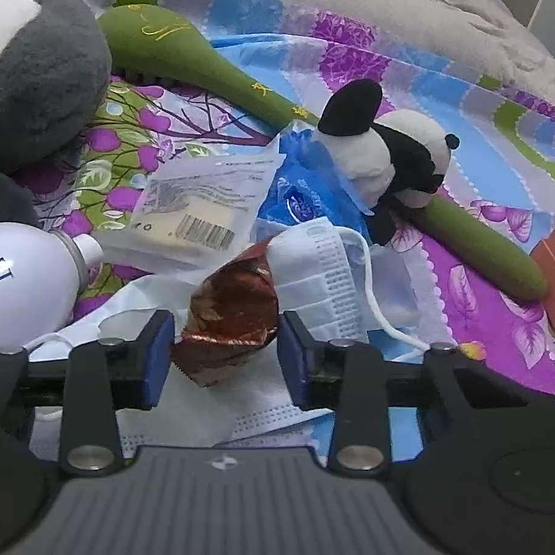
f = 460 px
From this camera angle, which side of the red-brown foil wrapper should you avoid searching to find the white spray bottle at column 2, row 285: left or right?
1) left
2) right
2
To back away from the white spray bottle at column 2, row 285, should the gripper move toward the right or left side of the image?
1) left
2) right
2
